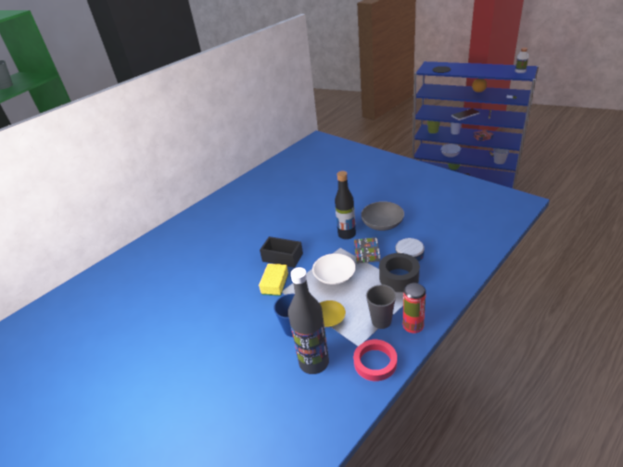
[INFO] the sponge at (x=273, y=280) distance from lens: 133 cm
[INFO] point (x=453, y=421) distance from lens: 166 cm
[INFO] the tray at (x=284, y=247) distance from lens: 147 cm
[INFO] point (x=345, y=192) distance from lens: 140 cm
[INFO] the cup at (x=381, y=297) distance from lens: 120 cm
